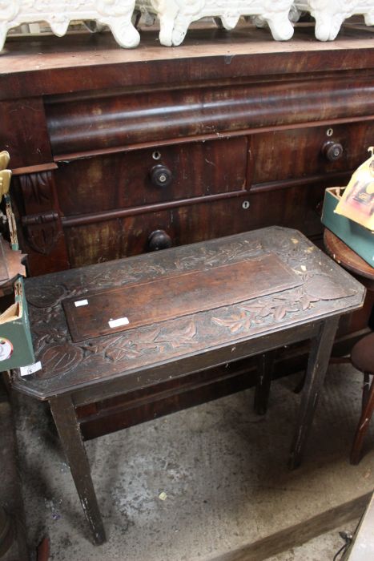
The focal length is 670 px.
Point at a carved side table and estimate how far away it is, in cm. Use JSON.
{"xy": [179, 325], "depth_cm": 158.0}
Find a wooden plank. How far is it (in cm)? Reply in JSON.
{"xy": [176, 296], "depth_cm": 166.6}
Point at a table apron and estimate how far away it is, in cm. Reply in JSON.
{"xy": [193, 365], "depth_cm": 155.4}
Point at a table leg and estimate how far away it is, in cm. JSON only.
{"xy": [312, 387], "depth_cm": 182.8}
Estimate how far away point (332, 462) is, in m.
2.08
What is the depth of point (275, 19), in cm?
182.8
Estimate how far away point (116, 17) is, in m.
1.69
